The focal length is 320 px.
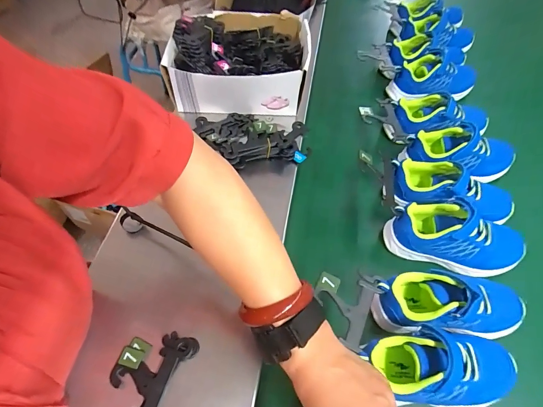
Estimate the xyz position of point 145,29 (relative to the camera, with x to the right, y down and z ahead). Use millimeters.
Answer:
(-453, -619, 1135)

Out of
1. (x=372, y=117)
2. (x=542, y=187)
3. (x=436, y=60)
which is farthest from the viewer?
(x=542, y=187)

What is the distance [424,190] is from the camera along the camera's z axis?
1.512 feet

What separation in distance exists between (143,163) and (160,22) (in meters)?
1.031

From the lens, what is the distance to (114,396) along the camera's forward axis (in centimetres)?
33.6

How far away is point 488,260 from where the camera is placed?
0.417 m

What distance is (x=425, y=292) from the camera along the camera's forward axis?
399 mm

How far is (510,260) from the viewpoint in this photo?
417 mm

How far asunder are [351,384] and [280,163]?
1.136 ft

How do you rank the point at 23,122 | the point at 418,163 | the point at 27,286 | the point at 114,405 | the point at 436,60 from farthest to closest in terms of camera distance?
the point at 436,60 > the point at 418,163 > the point at 114,405 > the point at 27,286 > the point at 23,122

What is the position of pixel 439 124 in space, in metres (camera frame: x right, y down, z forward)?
(0.279, -0.131, 0.554)

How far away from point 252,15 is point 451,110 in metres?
0.403

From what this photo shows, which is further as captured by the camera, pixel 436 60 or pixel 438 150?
pixel 436 60

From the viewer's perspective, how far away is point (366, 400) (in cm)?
24.7

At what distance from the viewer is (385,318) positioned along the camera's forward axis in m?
0.377

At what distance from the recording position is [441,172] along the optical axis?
19.06 inches

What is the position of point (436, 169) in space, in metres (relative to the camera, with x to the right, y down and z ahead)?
(0.241, -0.049, 0.483)

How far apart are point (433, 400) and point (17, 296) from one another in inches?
14.74

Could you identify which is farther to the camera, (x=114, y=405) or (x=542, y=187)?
(x=542, y=187)

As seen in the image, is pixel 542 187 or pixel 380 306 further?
pixel 542 187

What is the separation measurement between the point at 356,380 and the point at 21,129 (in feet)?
0.974

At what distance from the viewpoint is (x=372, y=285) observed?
14.12 inches

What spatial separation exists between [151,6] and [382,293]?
3.632 feet
